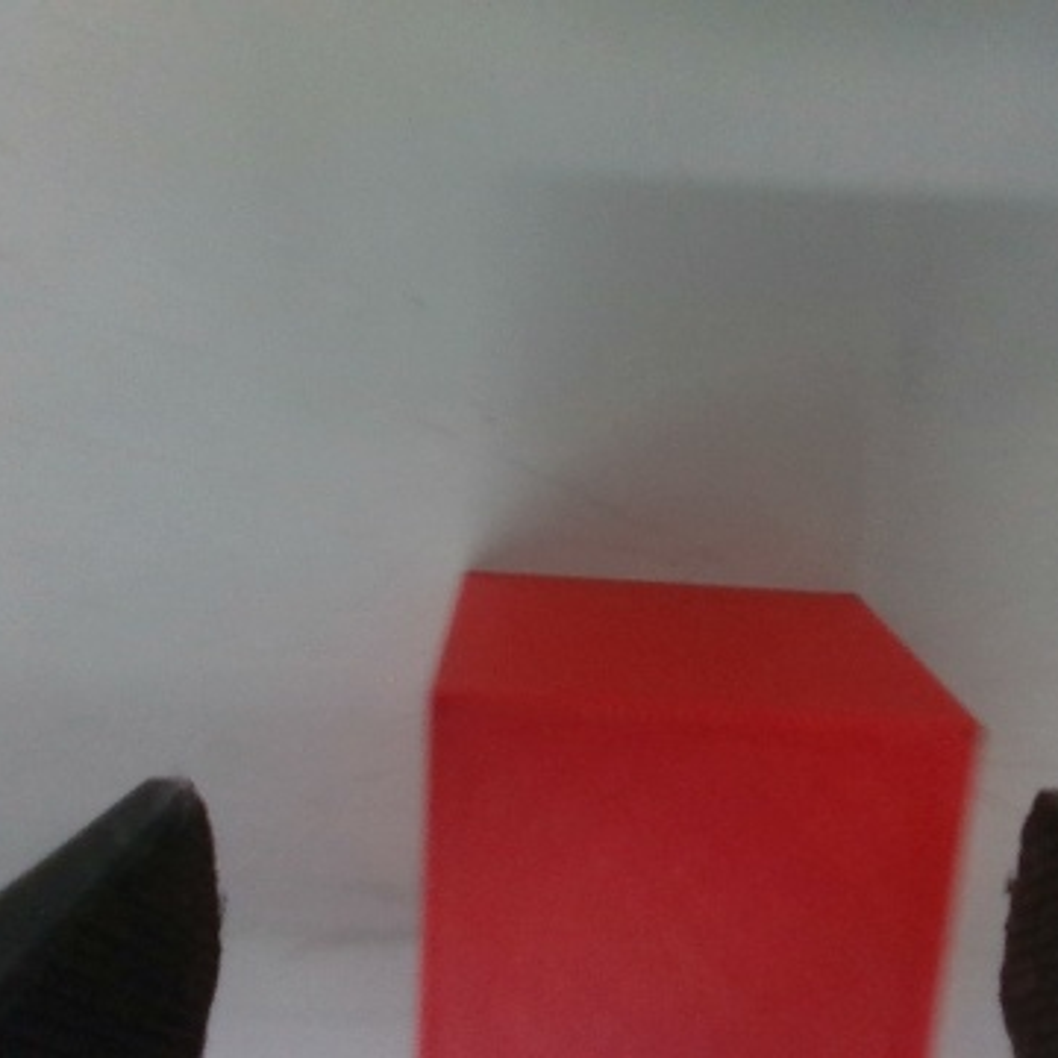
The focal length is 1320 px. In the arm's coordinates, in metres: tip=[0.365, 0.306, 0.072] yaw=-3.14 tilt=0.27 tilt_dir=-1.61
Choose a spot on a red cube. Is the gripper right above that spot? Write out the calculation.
Red cube: pixel (700, 809)
Going straight down, the gripper lands at: (600, 894)
Error right in the image ~ 0.009 m
Error up in the image ~ 0.009 m
Image right, in the arm's axes = (cos(yaw), sin(yaw)) = (cos(-3.14), sin(-3.14)) = (-1.000, -0.002)
Image up, in the arm's axes = (-sin(yaw), cos(yaw)) = (0.002, -1.000)
Move = error right * image right + error up * image up = 0.009 * (-1.000, -0.002) + 0.009 * (0.002, -1.000) = (-0.009, -0.009) m
New position = tip + move = (0.365, 0.306) + (-0.009, -0.009) = (0.356, 0.297) m
Distance to move = sqrt((-0.009)**2 + (-0.009)**2) = 0.013 m
Lined up (within 0.02 m)? 0.013 < 0.02, so yes
